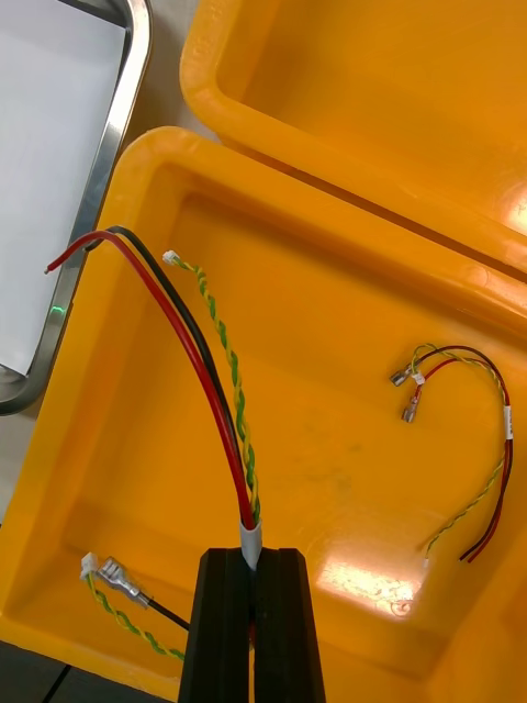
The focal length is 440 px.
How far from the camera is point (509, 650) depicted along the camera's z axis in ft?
0.921

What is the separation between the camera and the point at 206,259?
26.4cm

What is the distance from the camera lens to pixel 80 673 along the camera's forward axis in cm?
39.4

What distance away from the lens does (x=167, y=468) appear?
0.298 metres

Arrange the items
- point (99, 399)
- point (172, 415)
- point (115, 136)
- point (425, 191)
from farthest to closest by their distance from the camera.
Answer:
point (172, 415), point (99, 399), point (115, 136), point (425, 191)

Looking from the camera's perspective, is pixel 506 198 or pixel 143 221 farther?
pixel 506 198

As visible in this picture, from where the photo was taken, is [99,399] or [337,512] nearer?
[99,399]

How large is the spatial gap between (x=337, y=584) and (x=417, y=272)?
9.31 inches

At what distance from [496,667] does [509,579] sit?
0.055 meters

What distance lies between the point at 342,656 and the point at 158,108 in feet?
1.308

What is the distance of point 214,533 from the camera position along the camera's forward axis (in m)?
0.309

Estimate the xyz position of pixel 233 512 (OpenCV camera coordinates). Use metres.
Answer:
(-0.015, 0.113, 0.304)

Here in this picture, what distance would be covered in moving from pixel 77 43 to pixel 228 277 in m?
0.152

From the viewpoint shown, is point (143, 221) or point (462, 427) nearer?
point (143, 221)

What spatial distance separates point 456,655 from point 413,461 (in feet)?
0.518

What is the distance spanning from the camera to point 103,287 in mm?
204

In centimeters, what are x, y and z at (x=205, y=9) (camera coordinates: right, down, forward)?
(-2.0, -14.1, 17.7)

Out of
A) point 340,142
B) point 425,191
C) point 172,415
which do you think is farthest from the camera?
point 172,415

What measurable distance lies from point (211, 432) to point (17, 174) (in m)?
0.198

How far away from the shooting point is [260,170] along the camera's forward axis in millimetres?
191

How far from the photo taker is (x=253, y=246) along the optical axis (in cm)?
26.2

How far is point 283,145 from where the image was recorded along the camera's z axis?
0.189 metres

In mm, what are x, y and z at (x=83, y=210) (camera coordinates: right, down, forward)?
(-94, -77, 237)
